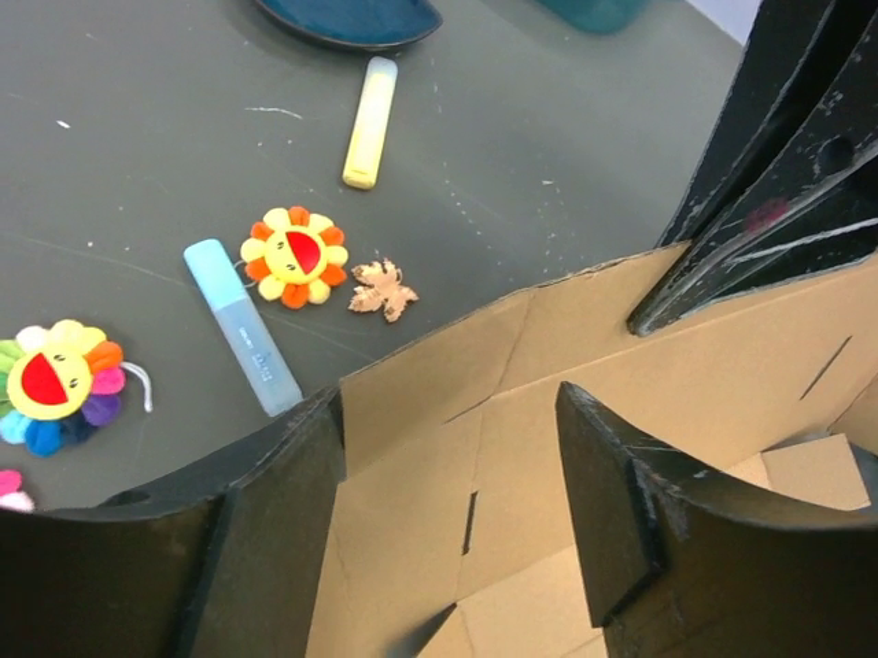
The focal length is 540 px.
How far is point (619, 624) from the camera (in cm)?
9.6
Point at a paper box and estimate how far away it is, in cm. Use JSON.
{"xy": [453, 513], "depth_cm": 22.9}
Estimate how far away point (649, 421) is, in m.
0.266
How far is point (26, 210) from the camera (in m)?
0.325
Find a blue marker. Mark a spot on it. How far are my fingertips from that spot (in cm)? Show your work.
Where the fingertips would meet: pixel (449, 399), depth ≈ 14.9 cm
Blue marker: pixel (266, 370), depth ≈ 31.9 cm
Ahead = object depth − fingertip depth = 31.9 − 14.9 = 17.0 cm
Right of the fingertips ≈ -10.8 cm
Down from the fingertips ≈ 0.5 cm
Total distance = √(ahead² + right² + down²) = √(17.0² + (-10.8)² + 0.5²) = 20.1 cm
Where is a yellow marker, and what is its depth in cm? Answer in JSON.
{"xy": [373, 113], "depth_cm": 40.2}
